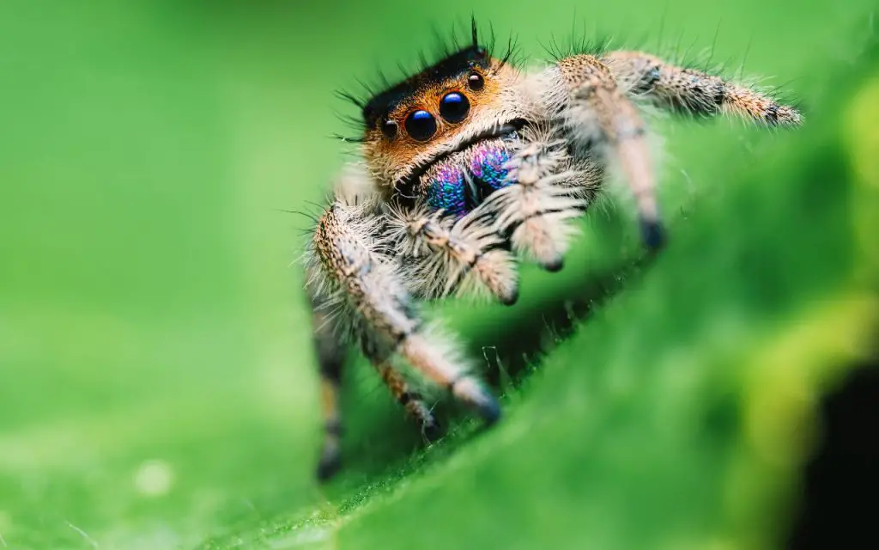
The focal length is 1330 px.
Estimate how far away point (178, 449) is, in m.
0.042
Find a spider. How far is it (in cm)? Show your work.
Pixel: (481, 198)
Edge pixels: (316, 339), (657, 58)
Span in pixels = sqrt((657 - 316)**2 + (339 - 58)**2) = 442 px
Actual span ~ 1.1 cm
Depth = focal length * actual span / span in pixels = 1330 * 1.1 / 442 = 3.3 cm
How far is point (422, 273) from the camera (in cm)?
3.4
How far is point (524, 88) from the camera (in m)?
0.036
